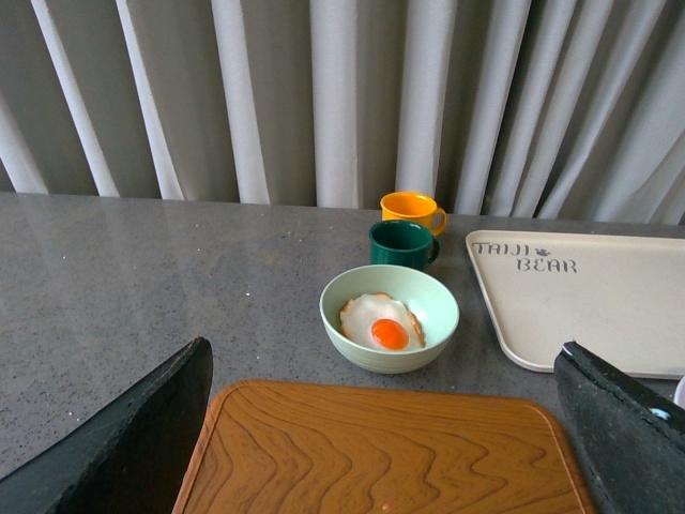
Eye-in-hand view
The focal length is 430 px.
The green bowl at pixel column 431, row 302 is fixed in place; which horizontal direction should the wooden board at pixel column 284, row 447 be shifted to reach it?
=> Right.
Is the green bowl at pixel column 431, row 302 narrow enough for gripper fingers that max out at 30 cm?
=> Yes.
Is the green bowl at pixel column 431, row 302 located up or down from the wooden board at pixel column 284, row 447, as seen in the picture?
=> Up.
